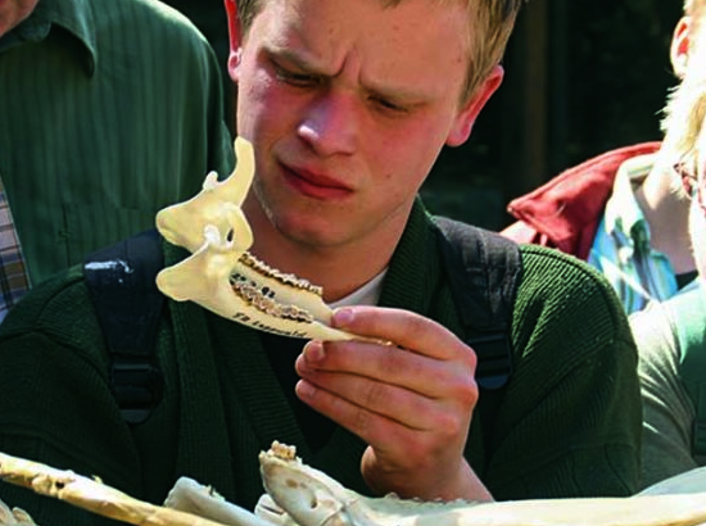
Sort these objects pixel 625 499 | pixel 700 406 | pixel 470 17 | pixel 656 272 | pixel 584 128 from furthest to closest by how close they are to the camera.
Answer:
1. pixel 584 128
2. pixel 656 272
3. pixel 700 406
4. pixel 470 17
5. pixel 625 499

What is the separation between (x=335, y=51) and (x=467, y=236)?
49 centimetres

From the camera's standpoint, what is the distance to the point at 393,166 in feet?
7.99

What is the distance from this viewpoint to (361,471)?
7.78 feet

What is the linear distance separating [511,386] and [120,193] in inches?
54.3

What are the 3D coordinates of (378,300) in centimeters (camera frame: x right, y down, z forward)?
(4, 6, 261)

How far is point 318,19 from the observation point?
2368mm

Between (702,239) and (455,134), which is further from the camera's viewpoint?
(702,239)

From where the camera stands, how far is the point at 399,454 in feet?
7.21

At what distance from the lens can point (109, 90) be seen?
372 centimetres

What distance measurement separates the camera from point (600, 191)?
14.8ft

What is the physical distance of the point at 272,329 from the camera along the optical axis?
2115 mm

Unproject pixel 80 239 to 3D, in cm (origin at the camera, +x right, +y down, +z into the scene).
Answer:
(-56, -5, 357)

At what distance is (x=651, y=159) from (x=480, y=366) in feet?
6.56

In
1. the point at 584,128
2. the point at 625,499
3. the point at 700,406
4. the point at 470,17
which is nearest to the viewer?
the point at 625,499

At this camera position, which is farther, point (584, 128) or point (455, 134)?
point (584, 128)

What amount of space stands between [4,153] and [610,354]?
152 cm

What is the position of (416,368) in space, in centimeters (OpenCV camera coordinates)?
(8, 13, 212)

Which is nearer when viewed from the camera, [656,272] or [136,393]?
[136,393]

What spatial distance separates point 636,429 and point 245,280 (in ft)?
2.62

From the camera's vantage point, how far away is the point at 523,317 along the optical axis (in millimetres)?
2577

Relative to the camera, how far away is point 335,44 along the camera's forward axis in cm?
235

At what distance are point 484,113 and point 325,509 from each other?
34.8ft
